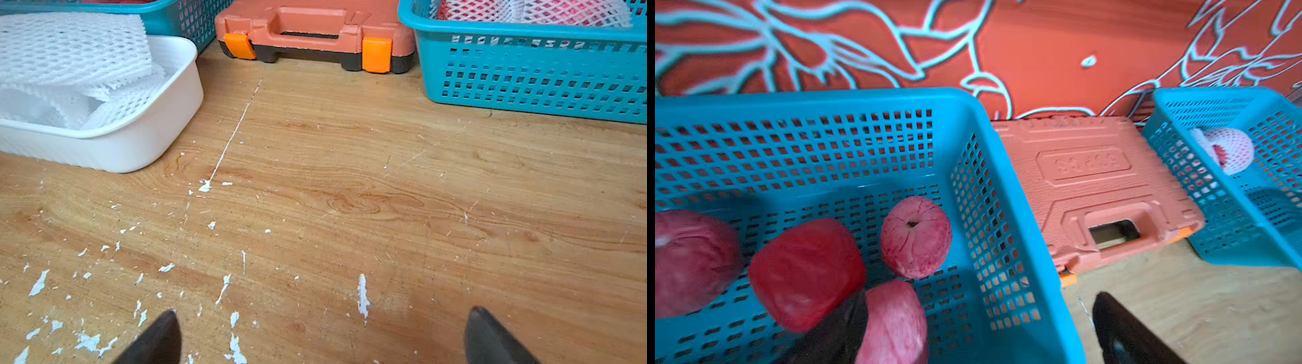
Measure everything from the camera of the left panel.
What lateral correction lines the TCP up with the white tub at pixel [143, 147], in millimeters? Digits only. Positive means right.
Answer: -180
My hand camera: how far up or down to the orange case at pixel [311, 21] from my aim, in millimeters? Digits only. Positive means down.
Answer: -10
Tell me the along-axis distance from the gripper's tips to the white tub at pixel [143, 147]. Use millimeters. Digits only.
Answer: 228
